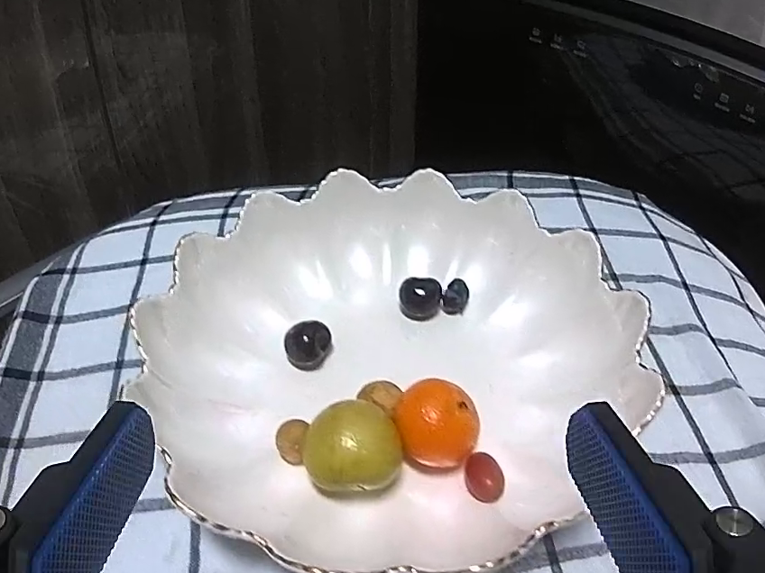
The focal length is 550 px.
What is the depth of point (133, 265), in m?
0.422
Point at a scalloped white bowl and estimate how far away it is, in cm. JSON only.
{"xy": [544, 340], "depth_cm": 33.9}
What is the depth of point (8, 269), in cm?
47.7
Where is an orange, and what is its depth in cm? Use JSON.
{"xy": [438, 424], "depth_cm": 26.2}
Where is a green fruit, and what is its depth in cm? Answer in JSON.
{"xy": [354, 445], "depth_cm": 24.6}
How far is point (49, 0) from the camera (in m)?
0.391
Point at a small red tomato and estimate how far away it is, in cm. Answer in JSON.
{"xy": [483, 474], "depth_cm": 26.1}
